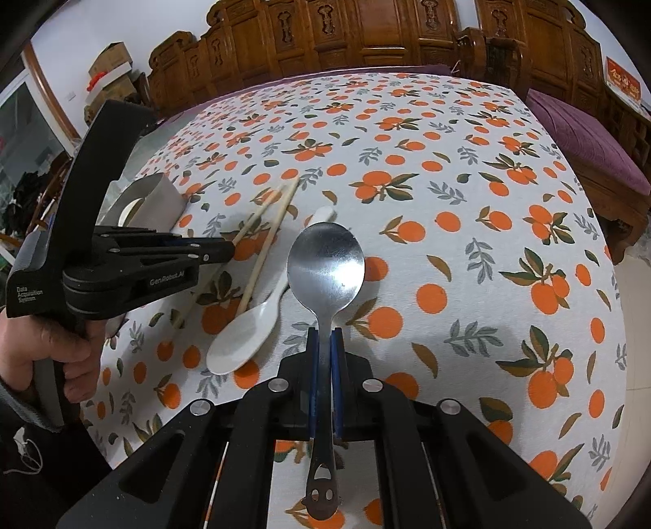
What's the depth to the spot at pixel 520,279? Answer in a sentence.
The distance between the lens and the spot at pixel 520,279 is 14.0cm.

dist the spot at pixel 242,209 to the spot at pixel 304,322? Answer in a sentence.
The Euclidean distance from the spot at pixel 242,209 to the spot at pixel 304,322 measures 14.6cm.

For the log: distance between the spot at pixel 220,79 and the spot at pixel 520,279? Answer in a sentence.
The estimated distance from the spot at pixel 520,279 to the spot at pixel 220,79 is 171.3cm.

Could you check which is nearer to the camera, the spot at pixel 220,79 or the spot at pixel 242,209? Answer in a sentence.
In the depth comparison of the spot at pixel 220,79 and the spot at pixel 242,209, the closer one is the spot at pixel 242,209.

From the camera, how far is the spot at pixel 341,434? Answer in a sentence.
The picture puts the spot at pixel 341,434 at a depth of 6.6cm.

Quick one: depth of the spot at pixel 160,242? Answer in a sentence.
By my estimate, the spot at pixel 160,242 is 16.5cm from the camera.

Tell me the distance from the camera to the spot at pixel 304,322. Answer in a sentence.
The z-distance from the camera to the spot at pixel 304,322 is 16.4cm.

